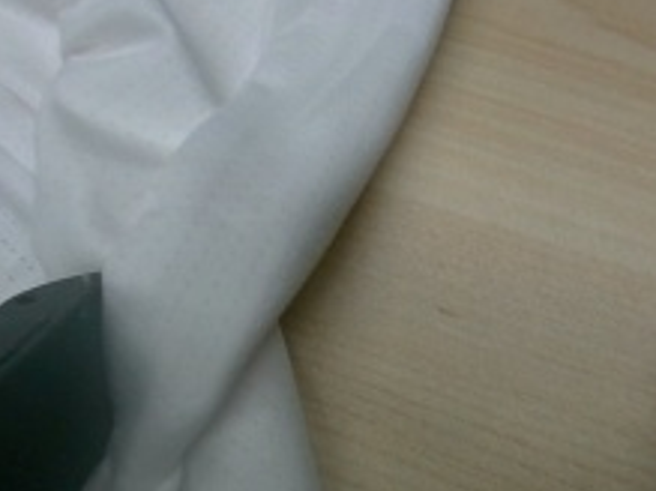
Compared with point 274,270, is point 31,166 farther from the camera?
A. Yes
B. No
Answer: A.
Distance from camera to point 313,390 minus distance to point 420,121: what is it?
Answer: -2.0 cm
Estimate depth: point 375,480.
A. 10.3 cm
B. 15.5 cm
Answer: A.
